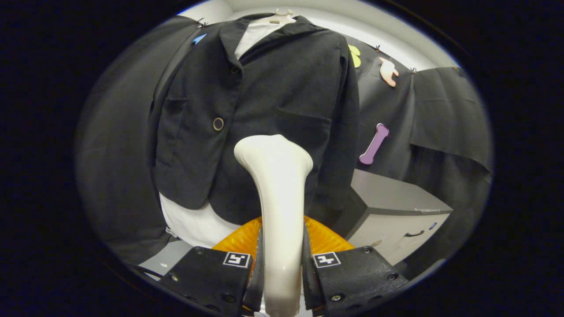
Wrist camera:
**In this image, is the round button at (218, 124) over 0.1 meters away from the camera? True or false?**
True

**Determine whether the black jacket at (264, 114) is positioned at a distance of less than 0.3 meters from the camera. True or false?**
True

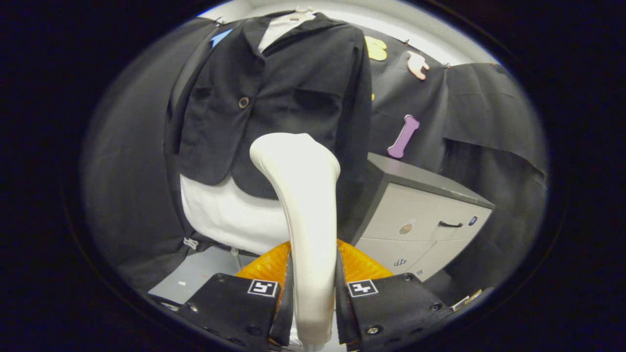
**In this image, is pixel (254, 217) over 0.1 meters away from the camera? True or false?**
True

**Determine whether the grey cabinet at (420, 215) is positioned at a distance of less than 0.52 meters from the camera. True or false?**
True

